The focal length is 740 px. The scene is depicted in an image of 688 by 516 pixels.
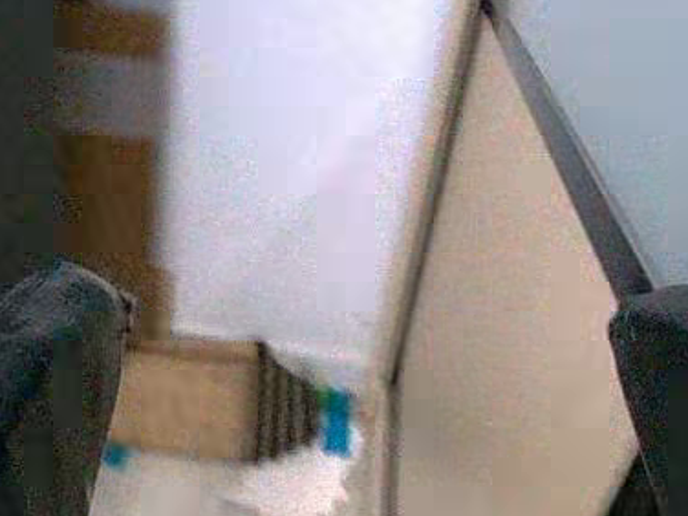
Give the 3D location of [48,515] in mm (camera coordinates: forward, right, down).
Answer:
(70, -28, 25)

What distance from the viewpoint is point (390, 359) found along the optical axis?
47.13 inches

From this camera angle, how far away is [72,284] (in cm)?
8.5

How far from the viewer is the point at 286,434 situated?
1.09 meters

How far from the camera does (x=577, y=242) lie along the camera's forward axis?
1.367ft

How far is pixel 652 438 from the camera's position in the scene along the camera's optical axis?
95 millimetres

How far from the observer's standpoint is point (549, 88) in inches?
22.40

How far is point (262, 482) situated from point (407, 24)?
0.66 m

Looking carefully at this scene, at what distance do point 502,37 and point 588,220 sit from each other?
423mm

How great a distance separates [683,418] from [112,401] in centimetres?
6.9

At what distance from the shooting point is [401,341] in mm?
1172

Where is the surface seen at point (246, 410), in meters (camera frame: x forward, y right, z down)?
(1.094, -0.145, 0.227)

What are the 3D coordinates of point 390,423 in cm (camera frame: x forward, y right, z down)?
(110.0, 6.9, 24.6)

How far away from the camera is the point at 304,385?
3.862 feet

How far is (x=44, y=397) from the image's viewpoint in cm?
6.8

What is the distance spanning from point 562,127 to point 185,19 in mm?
652
